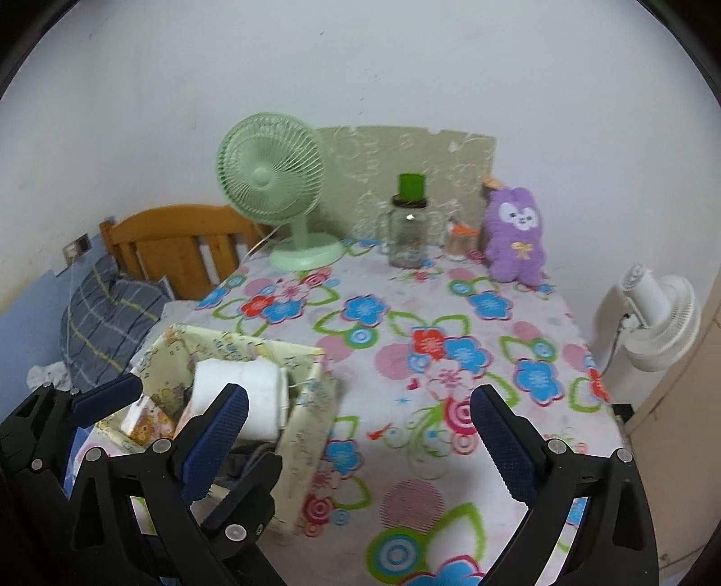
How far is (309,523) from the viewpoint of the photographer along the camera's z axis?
0.20 m

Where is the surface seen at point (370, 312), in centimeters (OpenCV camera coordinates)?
(1.9, 0.5, 44.8)

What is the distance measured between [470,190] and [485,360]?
0.41m

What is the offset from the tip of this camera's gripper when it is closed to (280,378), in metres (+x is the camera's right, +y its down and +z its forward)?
(-0.069, 0.025, 0.103)

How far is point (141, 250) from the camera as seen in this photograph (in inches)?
34.17

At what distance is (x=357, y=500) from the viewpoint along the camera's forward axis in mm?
215

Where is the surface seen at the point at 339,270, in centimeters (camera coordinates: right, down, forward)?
(-3.9, -7.8, 56.3)

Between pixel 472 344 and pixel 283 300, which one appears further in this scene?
pixel 283 300

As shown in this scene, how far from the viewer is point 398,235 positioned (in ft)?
1.73

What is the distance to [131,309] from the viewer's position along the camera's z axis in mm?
736

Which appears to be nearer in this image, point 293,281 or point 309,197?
point 309,197

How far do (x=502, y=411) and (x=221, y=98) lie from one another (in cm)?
85.3

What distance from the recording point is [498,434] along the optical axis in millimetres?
83

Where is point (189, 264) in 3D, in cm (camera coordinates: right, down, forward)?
(-59.6, -15.8, 84.6)

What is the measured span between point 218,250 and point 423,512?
85.2cm

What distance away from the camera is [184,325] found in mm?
270

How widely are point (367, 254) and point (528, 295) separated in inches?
14.14

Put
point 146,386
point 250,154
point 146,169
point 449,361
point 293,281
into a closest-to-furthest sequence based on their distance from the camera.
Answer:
point 146,386 < point 449,361 < point 250,154 < point 293,281 < point 146,169

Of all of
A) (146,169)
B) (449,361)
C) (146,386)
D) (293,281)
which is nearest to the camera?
(146,386)

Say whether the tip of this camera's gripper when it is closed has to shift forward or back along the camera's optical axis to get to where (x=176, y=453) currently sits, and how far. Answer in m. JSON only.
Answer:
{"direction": "back", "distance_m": 0.067}

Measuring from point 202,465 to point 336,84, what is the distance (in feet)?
2.27

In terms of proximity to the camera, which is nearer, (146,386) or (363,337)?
(146,386)

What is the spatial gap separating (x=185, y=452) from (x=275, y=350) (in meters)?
0.19

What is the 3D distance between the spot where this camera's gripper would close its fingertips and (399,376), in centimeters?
22.0

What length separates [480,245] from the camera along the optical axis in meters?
0.62

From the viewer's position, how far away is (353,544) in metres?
0.18

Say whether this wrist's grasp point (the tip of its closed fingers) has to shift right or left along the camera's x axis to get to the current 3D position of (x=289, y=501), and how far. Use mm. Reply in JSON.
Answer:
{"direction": "left", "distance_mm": 52}
